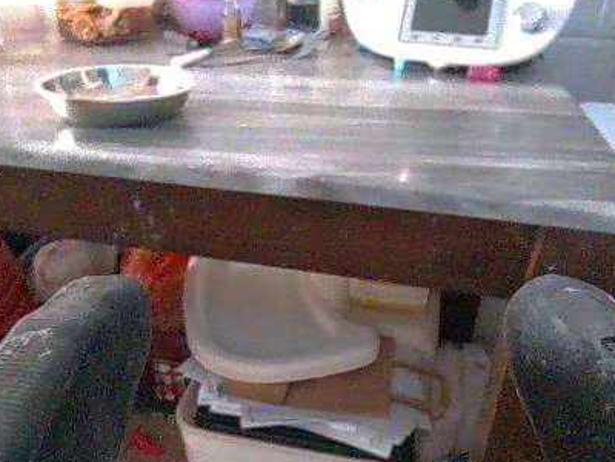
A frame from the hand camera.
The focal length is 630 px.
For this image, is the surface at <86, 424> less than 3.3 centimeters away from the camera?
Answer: no
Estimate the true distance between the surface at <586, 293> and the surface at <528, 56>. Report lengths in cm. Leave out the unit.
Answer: 73.5
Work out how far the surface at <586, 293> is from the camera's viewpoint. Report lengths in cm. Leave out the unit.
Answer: 9.3
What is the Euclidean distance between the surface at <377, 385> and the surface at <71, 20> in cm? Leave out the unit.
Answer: 67.3
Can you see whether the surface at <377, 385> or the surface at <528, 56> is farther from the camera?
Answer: surface at <377, 385>
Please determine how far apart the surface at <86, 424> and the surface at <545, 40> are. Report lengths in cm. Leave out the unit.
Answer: 79.0
